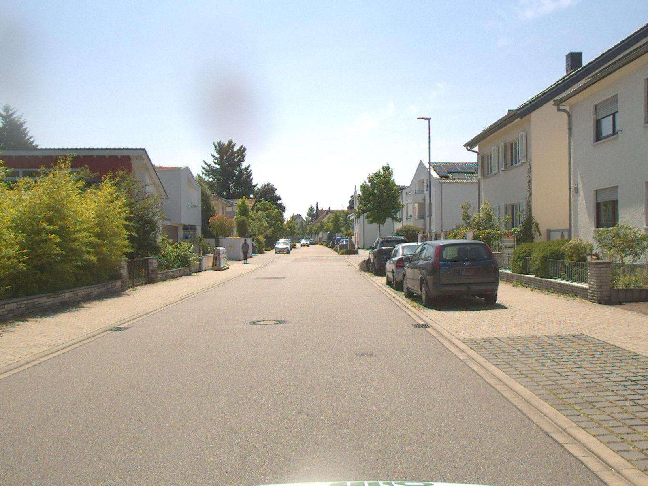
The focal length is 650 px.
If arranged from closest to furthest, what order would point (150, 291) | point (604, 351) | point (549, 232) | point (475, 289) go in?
point (604, 351) → point (475, 289) → point (150, 291) → point (549, 232)

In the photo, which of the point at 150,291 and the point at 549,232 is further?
the point at 549,232

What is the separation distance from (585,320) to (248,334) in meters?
6.37

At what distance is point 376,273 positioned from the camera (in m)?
29.8

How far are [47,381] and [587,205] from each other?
19815 mm

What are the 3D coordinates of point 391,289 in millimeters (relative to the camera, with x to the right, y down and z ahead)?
(2323, 1520, 22350)

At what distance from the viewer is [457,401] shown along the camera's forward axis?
21.3 ft

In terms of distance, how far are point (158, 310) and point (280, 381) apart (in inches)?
364

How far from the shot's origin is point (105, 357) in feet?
31.2

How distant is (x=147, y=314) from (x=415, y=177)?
66.4 metres

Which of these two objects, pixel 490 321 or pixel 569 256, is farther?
pixel 569 256

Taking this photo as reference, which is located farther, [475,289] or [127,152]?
[127,152]

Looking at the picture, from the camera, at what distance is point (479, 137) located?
33733 mm

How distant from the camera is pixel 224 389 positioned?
705 cm

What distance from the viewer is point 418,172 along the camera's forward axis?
77588mm

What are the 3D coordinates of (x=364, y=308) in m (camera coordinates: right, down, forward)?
(1.00, 1.53, 16.03)

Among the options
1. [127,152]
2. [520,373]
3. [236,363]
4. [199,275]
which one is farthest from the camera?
[127,152]

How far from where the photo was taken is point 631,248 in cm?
1707

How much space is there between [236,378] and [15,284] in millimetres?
9145

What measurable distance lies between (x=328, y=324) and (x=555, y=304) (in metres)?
6.00

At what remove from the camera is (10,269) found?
13.3 metres

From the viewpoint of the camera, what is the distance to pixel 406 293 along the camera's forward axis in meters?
18.0

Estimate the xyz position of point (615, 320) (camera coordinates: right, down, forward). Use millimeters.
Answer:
(5453, 1395, 12068)
